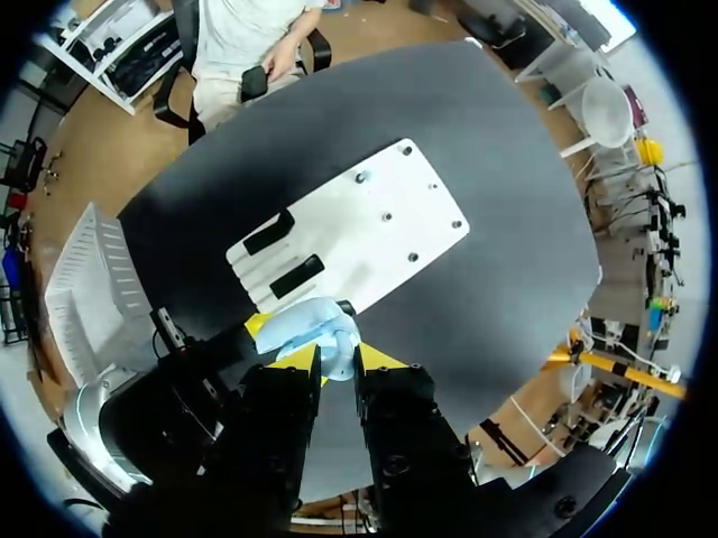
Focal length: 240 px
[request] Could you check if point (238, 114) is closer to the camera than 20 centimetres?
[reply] No
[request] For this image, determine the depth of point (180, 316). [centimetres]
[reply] Roughly 28.4 centimetres.
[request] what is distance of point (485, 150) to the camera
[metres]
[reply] It's 0.317 metres away.
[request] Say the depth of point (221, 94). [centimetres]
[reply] Depth: 49.6 centimetres.
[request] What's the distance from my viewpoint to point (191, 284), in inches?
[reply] I'd say 11.3 inches.
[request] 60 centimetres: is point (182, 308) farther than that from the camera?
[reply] No
